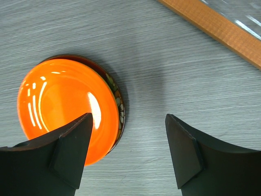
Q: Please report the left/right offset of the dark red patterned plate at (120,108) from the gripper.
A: 1.1 centimetres left
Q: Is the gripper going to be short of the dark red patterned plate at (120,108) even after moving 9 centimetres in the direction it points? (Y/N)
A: N
